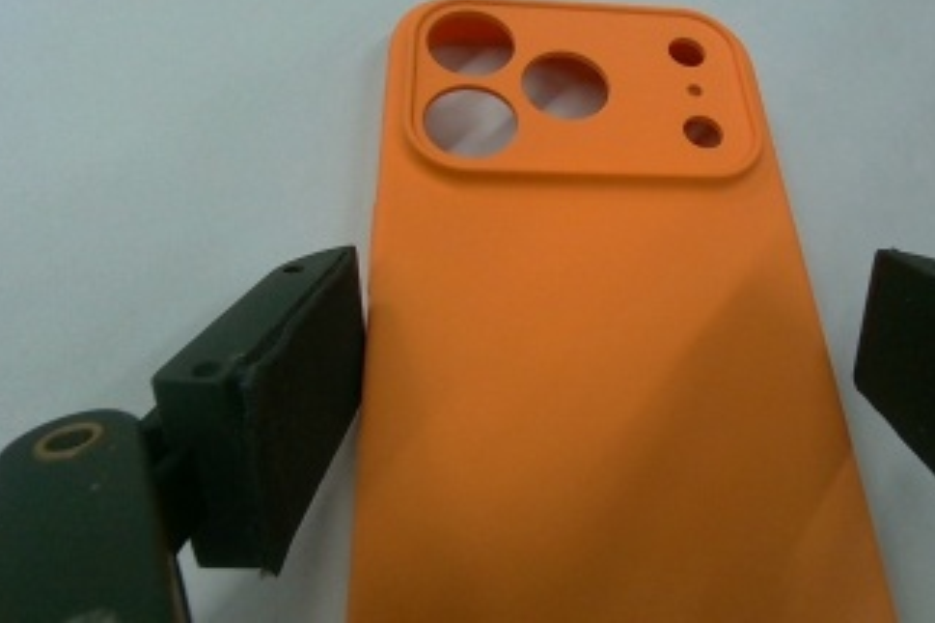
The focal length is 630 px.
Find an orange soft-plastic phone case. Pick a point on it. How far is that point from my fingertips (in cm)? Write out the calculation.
Where the fingertips would meet: pixel (602, 286), depth ~ 11.2 cm
Orange soft-plastic phone case: pixel (609, 473), depth ~ 8.2 cm
Forward = object depth - fingertip depth = 8.2 - 11.2 = -3.0 cm
Right of the fingertips ~ -0.2 cm
Down from the fingertips ~ 2.4 cm
Straight-line distance = sqrt(forward**2 + right**2 + down**2) = sqrt((-3.0)**2 + (-0.2)**2 + 2.4**2) = 3.8 cm
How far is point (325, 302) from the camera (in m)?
0.08
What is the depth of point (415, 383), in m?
0.08
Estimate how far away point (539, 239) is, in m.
0.09
